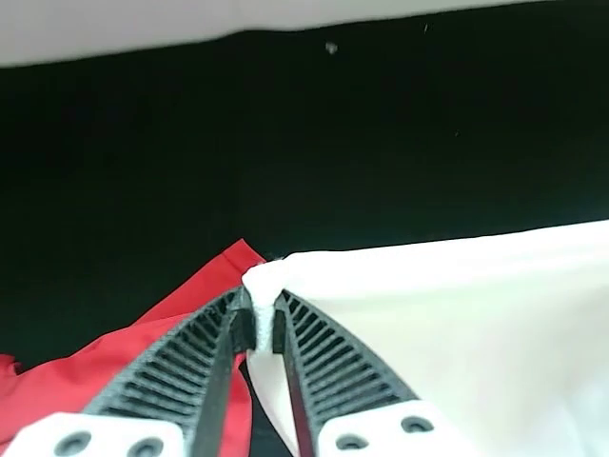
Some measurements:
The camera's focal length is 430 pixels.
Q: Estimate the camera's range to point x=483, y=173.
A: 31.6 centimeters.
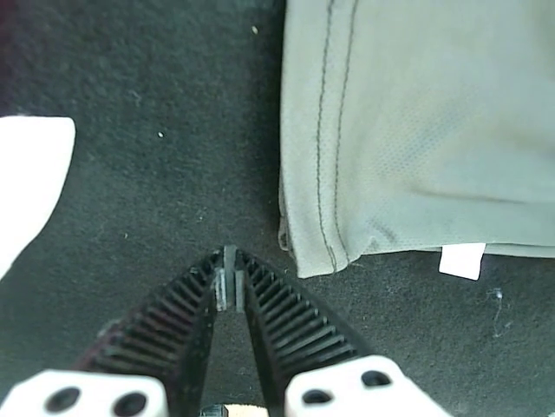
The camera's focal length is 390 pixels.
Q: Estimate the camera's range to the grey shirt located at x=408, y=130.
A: 13.7 centimeters.
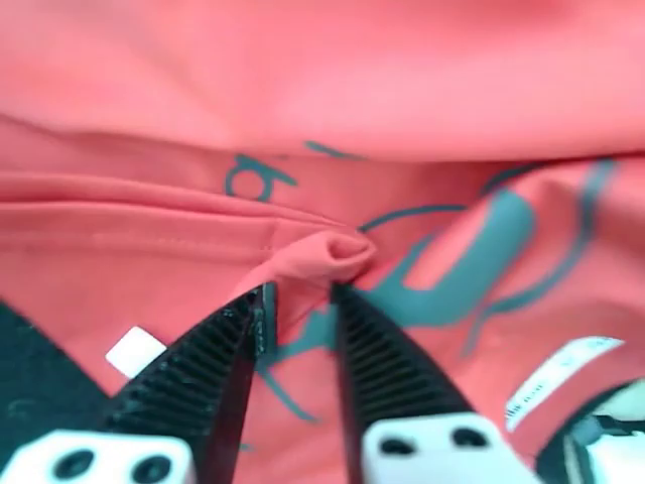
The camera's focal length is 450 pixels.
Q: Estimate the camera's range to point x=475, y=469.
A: 7.2 centimeters.
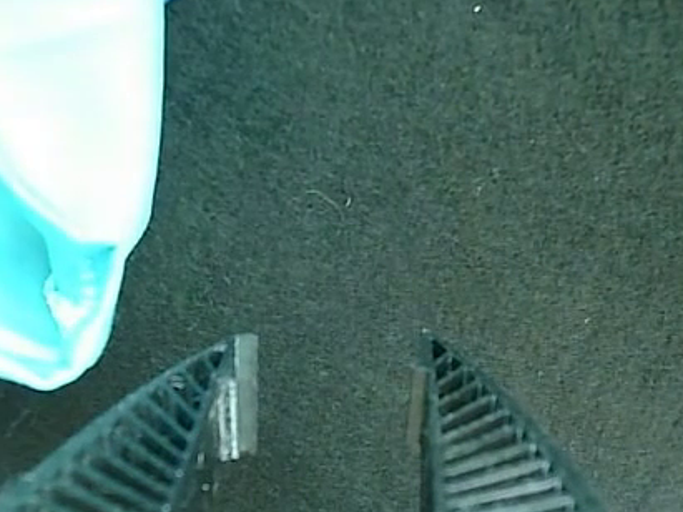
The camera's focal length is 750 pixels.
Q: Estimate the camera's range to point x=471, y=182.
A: 19.9 centimeters.
